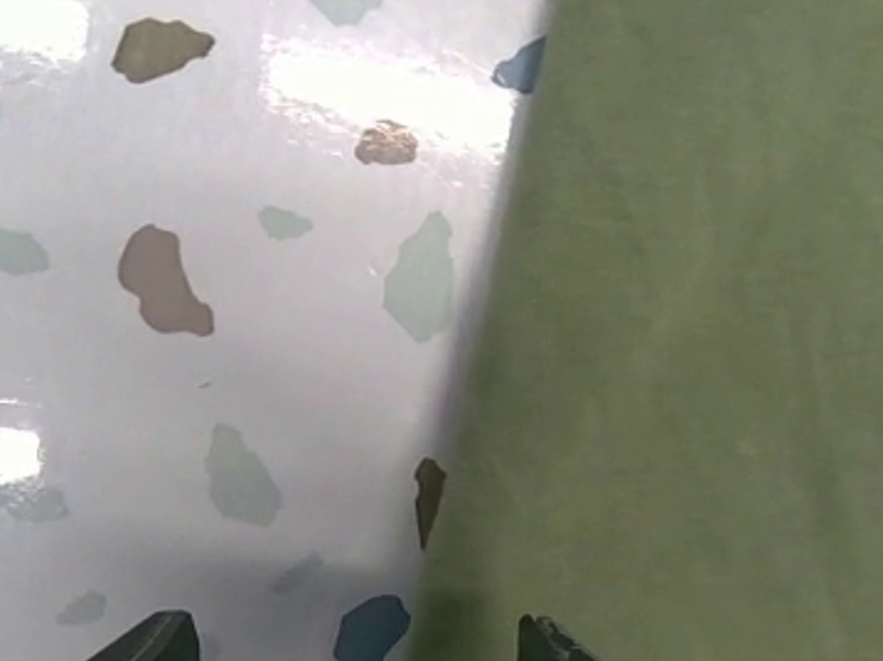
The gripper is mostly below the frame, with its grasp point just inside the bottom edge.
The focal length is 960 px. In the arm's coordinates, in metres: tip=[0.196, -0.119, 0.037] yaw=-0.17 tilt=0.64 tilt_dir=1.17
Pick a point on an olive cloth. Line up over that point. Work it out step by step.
Olive cloth: at (820, 418)
Going straight down, the gripper lands at: (333, 575)
Error right in the picture ≈ 0.094 m
Error up in the picture ≈ 0.027 m
Picture right, in the arm's axes = (cos(yaw), sin(yaw)) = (cos(-0.17), sin(-0.17)) = (0.986, -0.169)
Picture up, in the arm's axes = (-sin(yaw), cos(yaw)) = (0.169, 0.986)
Move = error right · picture right + error up · picture up = 0.094 · (0.986, -0.169) + 0.027 · (0.169, 0.986) = (0.097, 0.011) m
Target = tip + move = (0.196, -0.119) + (0.097, 0.011) = (0.293, -0.108) m
Distance to move = √(0.097² + 0.011²) = 0.098 m
Lined up already (within 0.02 m)? 0.098 ≥ 0.02, so no
